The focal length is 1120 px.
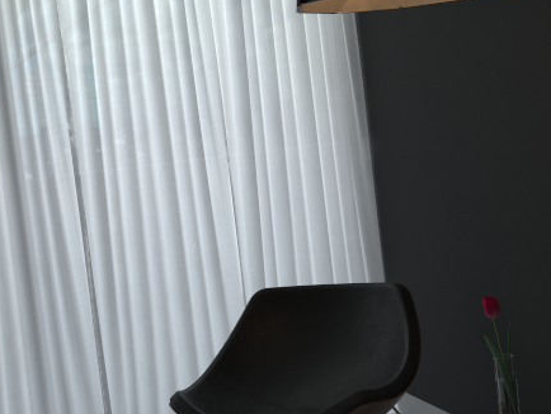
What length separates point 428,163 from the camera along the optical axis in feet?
13.8

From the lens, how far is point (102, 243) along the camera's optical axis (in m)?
4.41

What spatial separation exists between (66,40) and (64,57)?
7cm

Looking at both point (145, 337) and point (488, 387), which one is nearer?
point (488, 387)

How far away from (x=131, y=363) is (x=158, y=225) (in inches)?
21.9

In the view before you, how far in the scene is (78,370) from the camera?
14.4 ft

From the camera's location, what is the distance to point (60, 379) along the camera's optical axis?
14.4ft

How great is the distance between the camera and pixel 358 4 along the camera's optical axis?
304 centimetres

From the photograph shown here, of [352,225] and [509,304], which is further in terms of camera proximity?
[352,225]

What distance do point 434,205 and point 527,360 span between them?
2.53 ft

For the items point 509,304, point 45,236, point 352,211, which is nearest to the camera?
point 509,304

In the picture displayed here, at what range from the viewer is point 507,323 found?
149 inches

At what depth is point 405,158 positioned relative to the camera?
4411 mm

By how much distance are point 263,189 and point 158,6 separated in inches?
33.5

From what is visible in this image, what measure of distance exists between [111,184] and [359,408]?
1568 mm

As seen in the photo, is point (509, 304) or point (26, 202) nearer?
point (509, 304)

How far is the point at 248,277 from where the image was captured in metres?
4.63

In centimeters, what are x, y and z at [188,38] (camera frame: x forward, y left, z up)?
(445, 34, 67)

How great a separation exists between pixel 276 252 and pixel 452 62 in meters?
1.20

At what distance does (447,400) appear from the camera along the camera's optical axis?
4338 mm

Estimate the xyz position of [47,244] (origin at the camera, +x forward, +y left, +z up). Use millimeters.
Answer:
(4379, 883, -145)

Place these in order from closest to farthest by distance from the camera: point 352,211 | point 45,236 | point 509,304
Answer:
point 509,304 < point 45,236 < point 352,211

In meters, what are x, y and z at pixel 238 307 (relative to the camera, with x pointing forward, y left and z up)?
(4.60, 0.15, -0.41)
